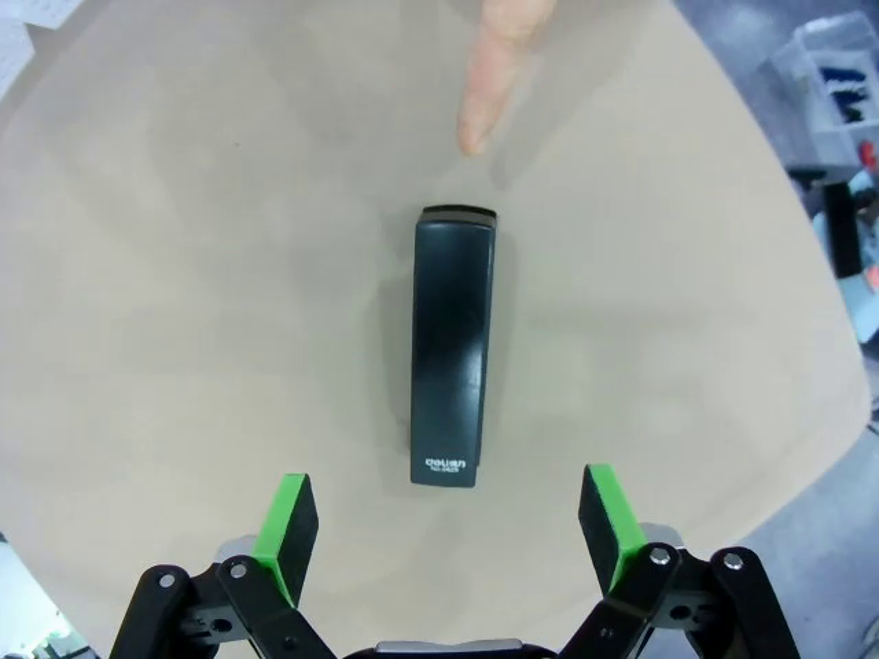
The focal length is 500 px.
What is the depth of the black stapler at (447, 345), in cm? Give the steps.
True span ≈ 2.8 cm
Edges: (413, 344), (488, 348)
Apparent span = √((488 - 413)² + (348 - 344)²) = 75 px
Distance from the camera = focal length · true span / apparent span = 500 · 2.8 / 75 = 18.7 cm
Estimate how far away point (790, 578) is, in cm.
122.1
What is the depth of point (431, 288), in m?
0.175
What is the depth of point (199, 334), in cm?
23.7
